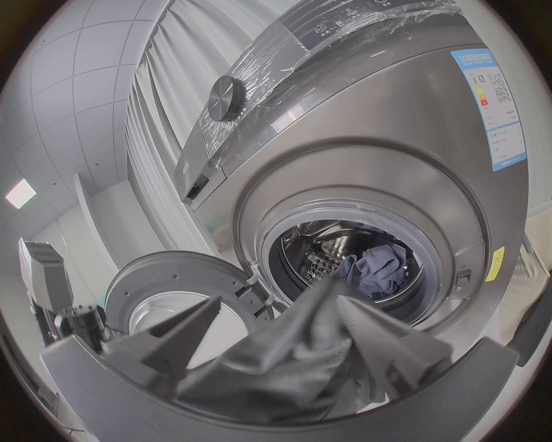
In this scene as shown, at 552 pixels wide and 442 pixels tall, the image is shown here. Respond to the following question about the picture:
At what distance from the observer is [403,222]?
0.424 ft

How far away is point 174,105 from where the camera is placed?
2.825 feet

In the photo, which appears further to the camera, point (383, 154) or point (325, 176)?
point (325, 176)

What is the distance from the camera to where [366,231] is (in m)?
0.445

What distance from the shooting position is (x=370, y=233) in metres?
0.445

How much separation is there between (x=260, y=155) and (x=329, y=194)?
0.096 m

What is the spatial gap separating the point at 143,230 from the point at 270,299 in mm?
3978

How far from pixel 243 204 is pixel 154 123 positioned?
1641mm

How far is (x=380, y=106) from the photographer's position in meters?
0.089

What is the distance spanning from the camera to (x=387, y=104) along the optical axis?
0.281ft

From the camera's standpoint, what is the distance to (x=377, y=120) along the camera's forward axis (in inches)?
3.83

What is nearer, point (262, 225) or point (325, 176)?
point (325, 176)

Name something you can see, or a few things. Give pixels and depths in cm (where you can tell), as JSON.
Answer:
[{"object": "cloth", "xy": [287, 356]}, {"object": "drum", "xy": [373, 267], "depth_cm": 34.7}]

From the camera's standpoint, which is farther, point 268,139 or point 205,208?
point 205,208

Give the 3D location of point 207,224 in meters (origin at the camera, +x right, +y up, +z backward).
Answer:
(-0.173, -0.011, -0.354)

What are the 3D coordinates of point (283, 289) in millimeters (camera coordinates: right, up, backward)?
(15, -161, -333)

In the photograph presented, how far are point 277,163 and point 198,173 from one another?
16.3cm

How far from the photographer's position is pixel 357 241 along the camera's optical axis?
493 millimetres
